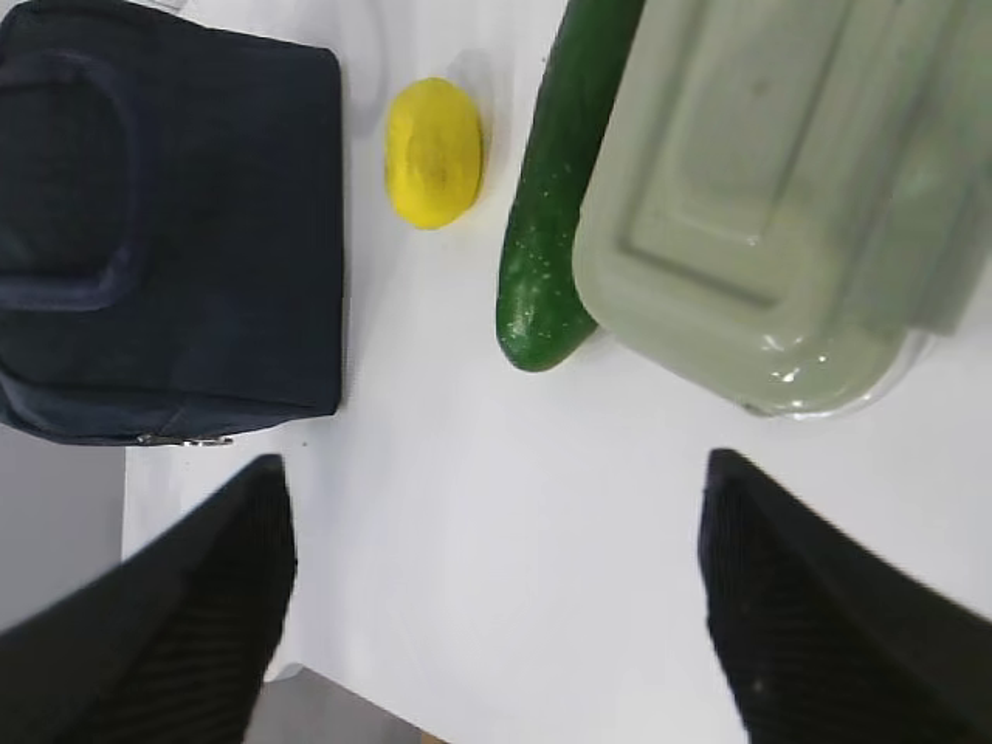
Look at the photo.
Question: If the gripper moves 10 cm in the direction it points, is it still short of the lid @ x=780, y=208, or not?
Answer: Nope.

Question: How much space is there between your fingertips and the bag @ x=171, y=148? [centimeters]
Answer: 34.2 cm.

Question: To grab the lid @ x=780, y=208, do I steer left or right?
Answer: Right.

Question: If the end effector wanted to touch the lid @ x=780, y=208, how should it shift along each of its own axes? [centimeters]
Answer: 6.7 cm to the right, 2.9 cm up, 7.0 cm forward.

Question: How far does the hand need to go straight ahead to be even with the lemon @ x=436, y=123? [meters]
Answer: 0.249 m.

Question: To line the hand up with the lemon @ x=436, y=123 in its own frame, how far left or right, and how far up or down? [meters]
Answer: 0.020 m to the left, 0.023 m up.

